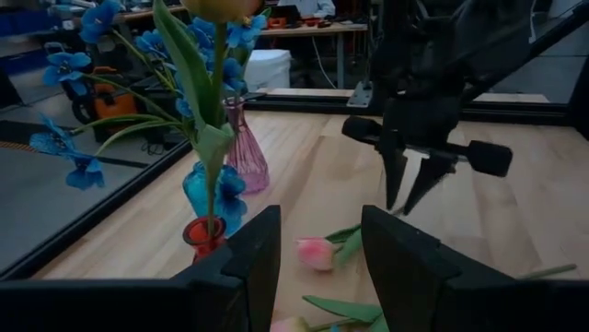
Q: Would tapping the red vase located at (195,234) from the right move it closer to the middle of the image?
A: No.
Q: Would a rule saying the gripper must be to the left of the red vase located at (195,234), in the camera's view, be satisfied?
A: No.
